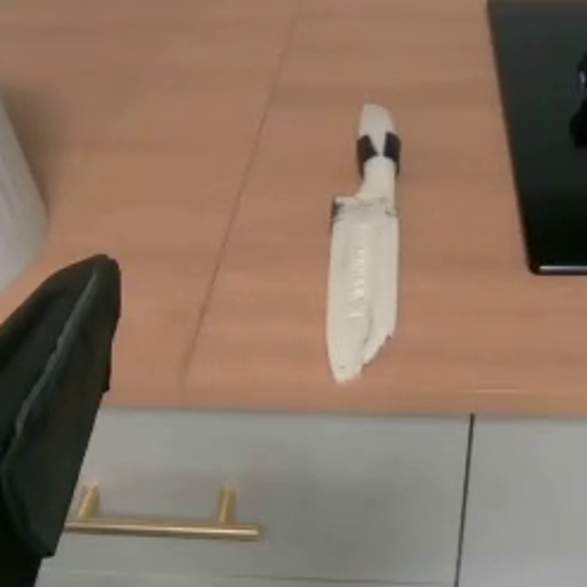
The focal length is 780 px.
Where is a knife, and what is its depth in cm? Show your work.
Position in the image: (362, 264)
Endpoints: (328, 242), (399, 245)
Size in the image = √((399 - 328)² + (245 - 242)²) = 71 px
True size ≈ 4.4 cm
Depth = focal length · true size / size in the image = 780 · 4.4 / 71 = 48.3 cm
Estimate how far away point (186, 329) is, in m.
0.441
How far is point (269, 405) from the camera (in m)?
0.408
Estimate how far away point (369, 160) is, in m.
0.537
